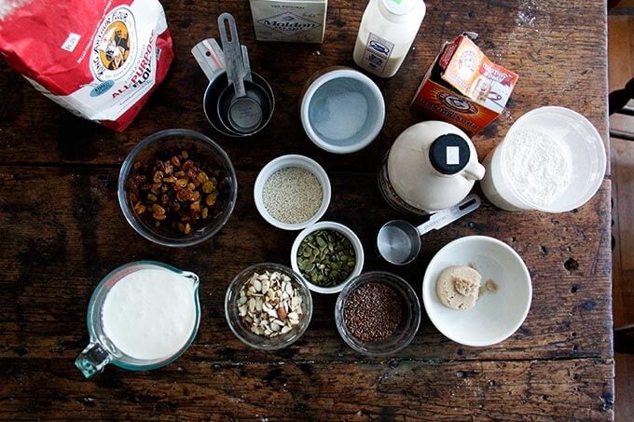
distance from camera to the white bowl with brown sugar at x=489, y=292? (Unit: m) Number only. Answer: 0.957
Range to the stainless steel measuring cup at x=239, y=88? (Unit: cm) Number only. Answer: 92.0
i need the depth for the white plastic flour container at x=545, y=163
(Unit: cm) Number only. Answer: 92.4
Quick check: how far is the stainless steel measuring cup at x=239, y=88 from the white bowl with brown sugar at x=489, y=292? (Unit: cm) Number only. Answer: 39.3
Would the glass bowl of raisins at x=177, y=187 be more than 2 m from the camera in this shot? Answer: no
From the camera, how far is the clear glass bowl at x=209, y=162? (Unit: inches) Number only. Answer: 36.9
